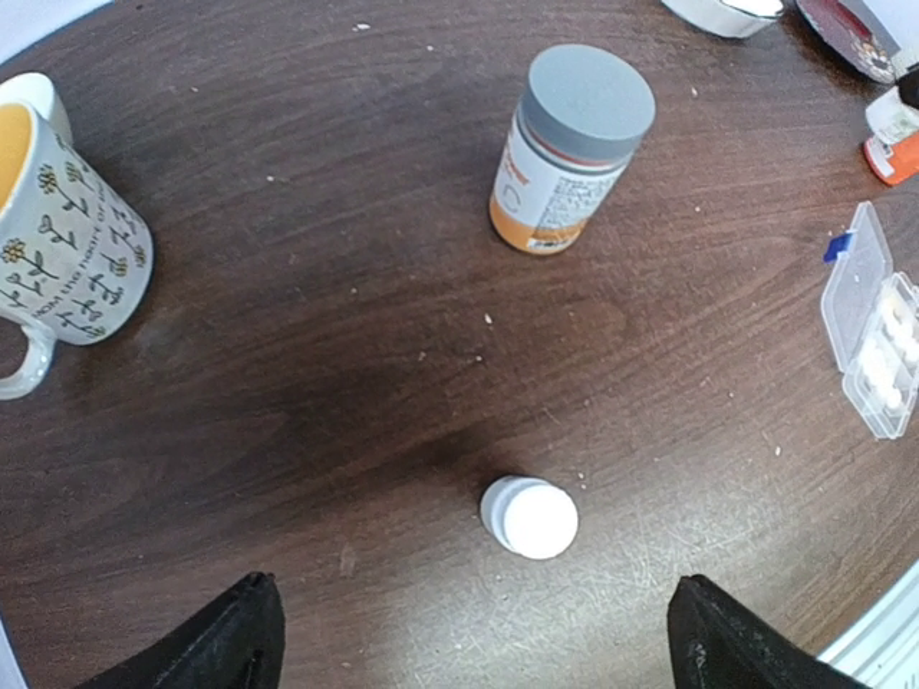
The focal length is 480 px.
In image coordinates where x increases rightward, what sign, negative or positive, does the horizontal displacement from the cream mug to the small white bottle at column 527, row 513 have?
positive
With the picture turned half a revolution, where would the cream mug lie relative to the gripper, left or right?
right
